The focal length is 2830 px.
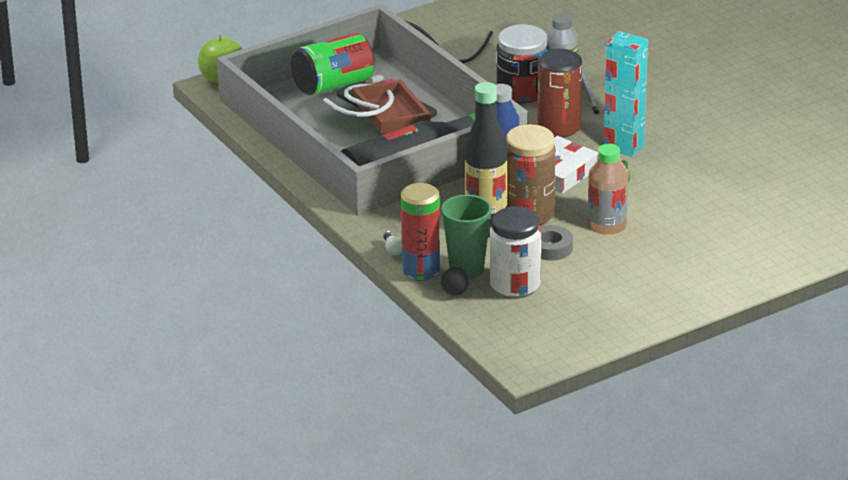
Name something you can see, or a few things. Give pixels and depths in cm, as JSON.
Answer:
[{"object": "can", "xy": [560, 92], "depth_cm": 422.6}]

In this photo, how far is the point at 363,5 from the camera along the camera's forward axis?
651.8 cm

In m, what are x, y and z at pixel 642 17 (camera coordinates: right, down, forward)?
(0.354, -0.360, 4.580)

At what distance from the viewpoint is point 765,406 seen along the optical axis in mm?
5227

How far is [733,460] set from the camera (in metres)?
5.09

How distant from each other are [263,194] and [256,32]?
2.239ft

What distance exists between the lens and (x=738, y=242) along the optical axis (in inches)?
158.73

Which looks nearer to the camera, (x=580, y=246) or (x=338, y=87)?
(x=580, y=246)

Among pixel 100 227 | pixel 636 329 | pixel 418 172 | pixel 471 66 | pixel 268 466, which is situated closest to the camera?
pixel 636 329

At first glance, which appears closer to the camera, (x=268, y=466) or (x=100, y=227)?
(x=268, y=466)

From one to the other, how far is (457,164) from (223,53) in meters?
0.45

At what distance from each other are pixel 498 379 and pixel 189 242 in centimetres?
203.1

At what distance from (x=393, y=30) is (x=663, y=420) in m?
1.11

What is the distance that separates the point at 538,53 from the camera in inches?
170.02

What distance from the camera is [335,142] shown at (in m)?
4.27

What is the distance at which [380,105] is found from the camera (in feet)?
14.00

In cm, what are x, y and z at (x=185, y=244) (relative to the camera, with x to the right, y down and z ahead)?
(-48.1, 0.9, 570.0)

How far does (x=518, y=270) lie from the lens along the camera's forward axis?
12.775ft
